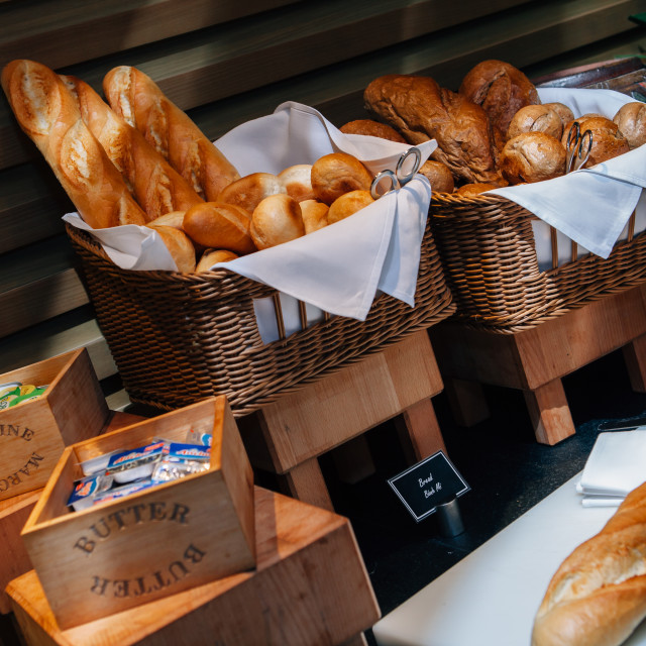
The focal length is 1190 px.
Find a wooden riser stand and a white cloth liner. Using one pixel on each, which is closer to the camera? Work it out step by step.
Wooden riser stand: pixel (347, 418), depth ≈ 147.4 cm
White cloth liner: pixel (318, 253), depth ≈ 132.0 cm
Comparison: 132.0 < 147.4
Closer to the camera: white cloth liner
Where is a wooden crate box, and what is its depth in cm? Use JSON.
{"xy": [145, 522], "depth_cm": 106.4}
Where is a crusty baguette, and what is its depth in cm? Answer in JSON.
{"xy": [133, 155], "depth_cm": 155.8}
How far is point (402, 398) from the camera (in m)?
1.523
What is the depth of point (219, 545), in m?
1.077
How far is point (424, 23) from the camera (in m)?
2.004
